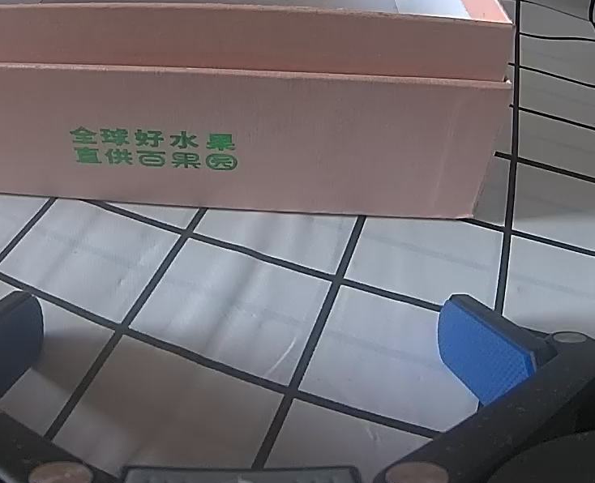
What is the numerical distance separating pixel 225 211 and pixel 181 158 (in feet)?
0.08

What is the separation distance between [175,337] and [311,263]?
0.05 m

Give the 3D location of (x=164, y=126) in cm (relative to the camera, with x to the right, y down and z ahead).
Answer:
(-3.7, -3.2, 16.6)

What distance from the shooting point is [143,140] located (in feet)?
0.56

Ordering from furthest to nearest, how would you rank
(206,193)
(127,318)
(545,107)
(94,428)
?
(545,107) > (206,193) > (127,318) > (94,428)

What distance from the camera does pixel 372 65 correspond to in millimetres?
154

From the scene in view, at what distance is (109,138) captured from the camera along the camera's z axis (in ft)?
0.55

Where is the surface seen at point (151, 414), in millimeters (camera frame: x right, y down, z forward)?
(-35, 43, 142)

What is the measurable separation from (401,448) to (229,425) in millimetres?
42

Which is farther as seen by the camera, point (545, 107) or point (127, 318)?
point (545, 107)

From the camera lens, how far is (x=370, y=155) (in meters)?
0.17

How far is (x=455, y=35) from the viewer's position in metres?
0.15

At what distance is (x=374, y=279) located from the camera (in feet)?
0.58

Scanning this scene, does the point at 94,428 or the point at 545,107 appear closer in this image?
the point at 94,428

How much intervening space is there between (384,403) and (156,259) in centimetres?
7.7

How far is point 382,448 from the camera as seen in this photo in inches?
5.54

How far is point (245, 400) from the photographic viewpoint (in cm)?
14.7

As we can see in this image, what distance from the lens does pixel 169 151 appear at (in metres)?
0.17

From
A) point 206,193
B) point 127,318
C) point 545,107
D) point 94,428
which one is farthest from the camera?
point 545,107

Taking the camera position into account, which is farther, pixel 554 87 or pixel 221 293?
pixel 554 87

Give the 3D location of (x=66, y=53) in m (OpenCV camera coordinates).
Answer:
(-0.062, -0.050, 0.150)

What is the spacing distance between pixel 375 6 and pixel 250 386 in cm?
22.2

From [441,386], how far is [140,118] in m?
0.11
